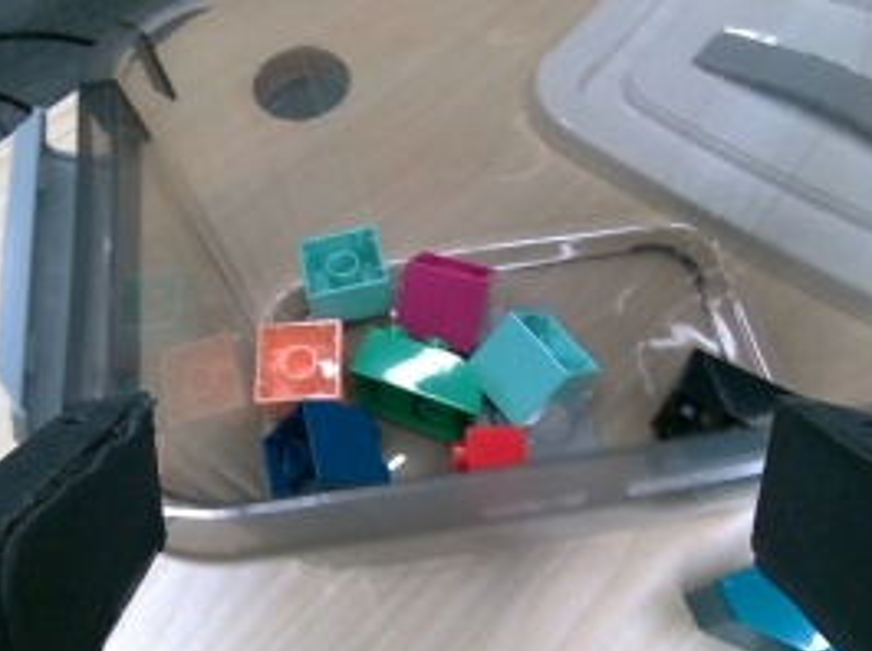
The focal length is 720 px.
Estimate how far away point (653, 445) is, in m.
0.136
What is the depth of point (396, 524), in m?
0.135
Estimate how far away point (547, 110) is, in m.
0.329
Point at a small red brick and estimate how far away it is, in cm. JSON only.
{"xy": [491, 448], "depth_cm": 23.6}
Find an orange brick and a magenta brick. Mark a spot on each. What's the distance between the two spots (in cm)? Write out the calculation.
Orange brick: pixel (297, 360), depth ≈ 26.8 cm
Magenta brick: pixel (445, 300), depth ≈ 26.3 cm
Gap across the image ≈ 5.9 cm
Depth gap = 26.8 − 26.3 = 0.5 cm
Total distance = √(gap across the image² + depth gap²) = √(5.9² + 0.5²) = 5.9 cm
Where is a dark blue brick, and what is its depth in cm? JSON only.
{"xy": [327, 448], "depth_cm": 24.3}
